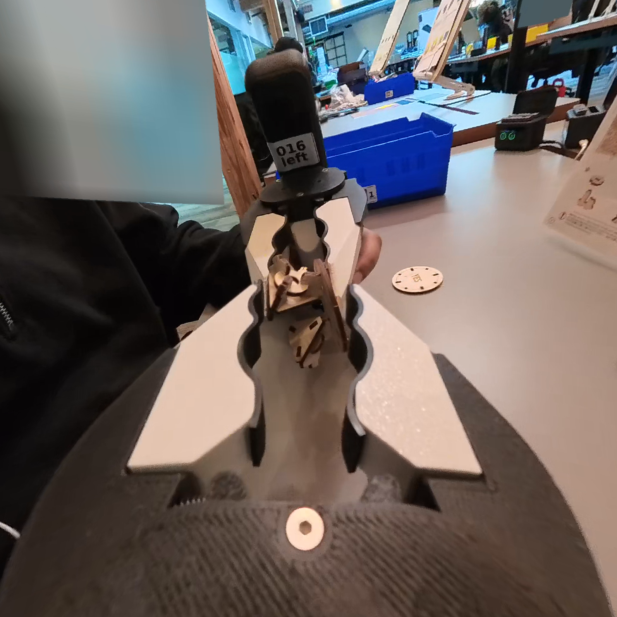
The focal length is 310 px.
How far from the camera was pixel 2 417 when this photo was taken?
202 millimetres

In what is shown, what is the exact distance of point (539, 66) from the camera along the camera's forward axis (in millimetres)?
3283

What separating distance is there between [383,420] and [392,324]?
0.040 meters

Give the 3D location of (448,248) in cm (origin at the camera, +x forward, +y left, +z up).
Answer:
(38.8, -17.3, 7.4)

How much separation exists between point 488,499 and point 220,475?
1.97 inches

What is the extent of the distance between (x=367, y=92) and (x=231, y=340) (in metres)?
2.193

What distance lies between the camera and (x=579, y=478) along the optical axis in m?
0.167

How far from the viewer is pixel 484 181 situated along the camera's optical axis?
0.535 meters

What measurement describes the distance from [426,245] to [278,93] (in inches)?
10.49

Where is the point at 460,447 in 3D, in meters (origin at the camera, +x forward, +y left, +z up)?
(0.066, -0.032, -0.030)

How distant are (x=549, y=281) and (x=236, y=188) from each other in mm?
1936

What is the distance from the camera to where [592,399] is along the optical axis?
0.199 m

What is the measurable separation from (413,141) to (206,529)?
21.27 inches

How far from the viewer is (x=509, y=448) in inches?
2.61

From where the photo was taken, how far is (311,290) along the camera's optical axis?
0.158 metres

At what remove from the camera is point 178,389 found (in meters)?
0.079

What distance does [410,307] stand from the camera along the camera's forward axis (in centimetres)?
31.5

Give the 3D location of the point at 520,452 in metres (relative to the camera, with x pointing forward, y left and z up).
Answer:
(0.065, -0.045, -0.030)
